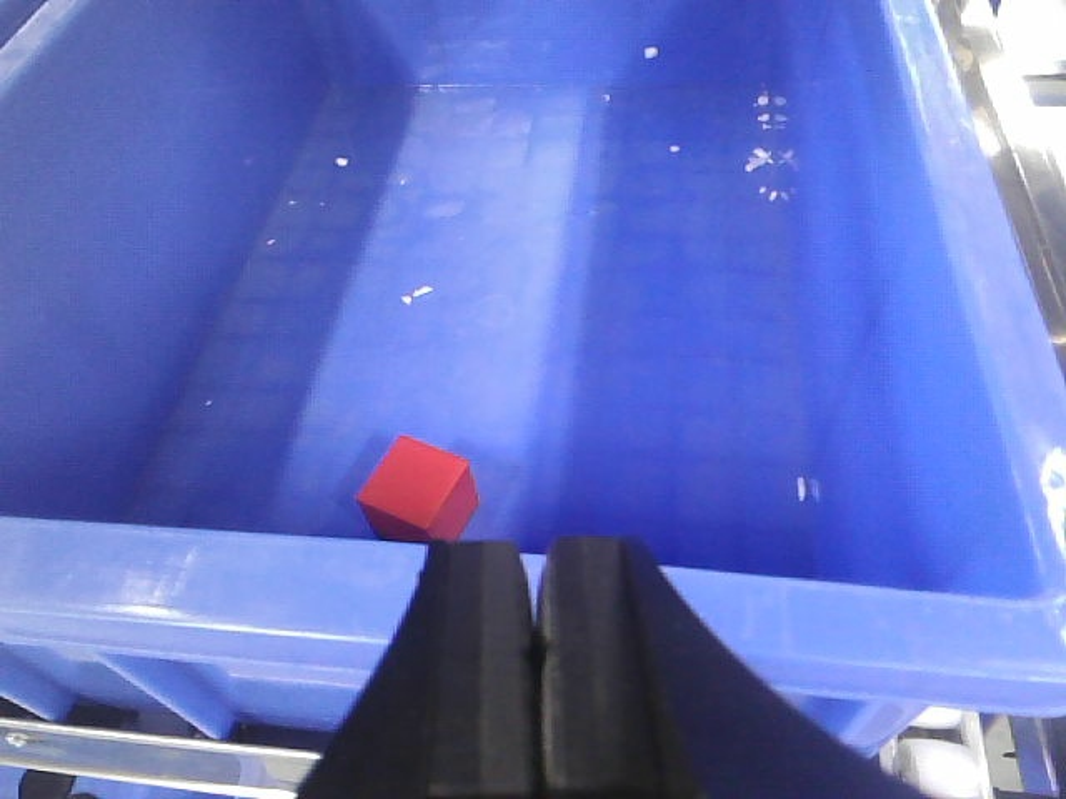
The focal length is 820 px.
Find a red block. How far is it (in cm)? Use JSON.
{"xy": [420, 495], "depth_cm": 33.1}
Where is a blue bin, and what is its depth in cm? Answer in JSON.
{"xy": [672, 258], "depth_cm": 46.6}
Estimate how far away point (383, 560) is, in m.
0.174
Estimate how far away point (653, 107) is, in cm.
55.8
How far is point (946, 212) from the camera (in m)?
0.229
